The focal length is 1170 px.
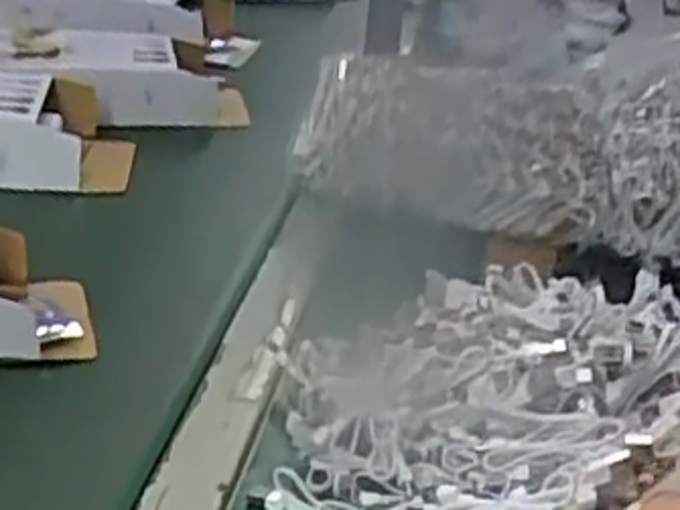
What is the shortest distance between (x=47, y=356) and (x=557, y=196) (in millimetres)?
360

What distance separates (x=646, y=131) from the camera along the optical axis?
0.810m

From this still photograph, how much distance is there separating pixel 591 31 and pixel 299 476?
849 mm

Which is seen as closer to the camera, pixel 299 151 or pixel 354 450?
pixel 354 450

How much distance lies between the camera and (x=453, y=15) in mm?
1366

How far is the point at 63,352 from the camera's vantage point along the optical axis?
66.2 cm

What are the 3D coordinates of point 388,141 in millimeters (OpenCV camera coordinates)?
(33, -77, 813)

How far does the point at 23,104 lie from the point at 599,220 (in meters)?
0.428

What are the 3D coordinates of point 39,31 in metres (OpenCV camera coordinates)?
(-0.259, -0.191, 1.025)

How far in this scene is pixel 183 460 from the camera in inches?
23.09

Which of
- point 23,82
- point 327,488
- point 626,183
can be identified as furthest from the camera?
point 23,82

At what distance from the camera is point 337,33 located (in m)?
1.434

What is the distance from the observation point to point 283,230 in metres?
0.839

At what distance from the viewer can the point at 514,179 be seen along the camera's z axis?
0.816 metres

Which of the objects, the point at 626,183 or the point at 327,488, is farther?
the point at 626,183

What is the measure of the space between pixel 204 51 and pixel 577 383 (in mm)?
632

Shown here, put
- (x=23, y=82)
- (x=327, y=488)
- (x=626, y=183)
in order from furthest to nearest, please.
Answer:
1. (x=23, y=82)
2. (x=626, y=183)
3. (x=327, y=488)

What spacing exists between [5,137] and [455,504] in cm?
50.0

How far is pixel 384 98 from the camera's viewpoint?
2.651 ft

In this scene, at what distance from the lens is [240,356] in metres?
0.683

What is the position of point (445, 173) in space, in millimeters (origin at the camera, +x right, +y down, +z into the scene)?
(72, -55, 812)

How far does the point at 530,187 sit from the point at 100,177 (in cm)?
32.2
